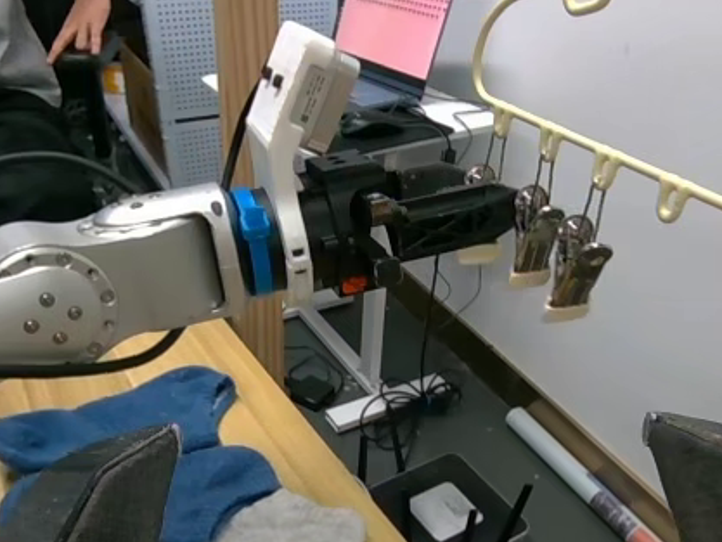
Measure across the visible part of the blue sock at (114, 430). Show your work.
True span ~ 17.0 cm
Edge pixels: (3, 462), (233, 397)
Span in pixels = sqrt((233 - 3)**2 + (462 - 397)**2) = 239 px
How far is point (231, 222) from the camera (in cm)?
30.0
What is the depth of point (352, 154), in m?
0.32
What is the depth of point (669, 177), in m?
0.24
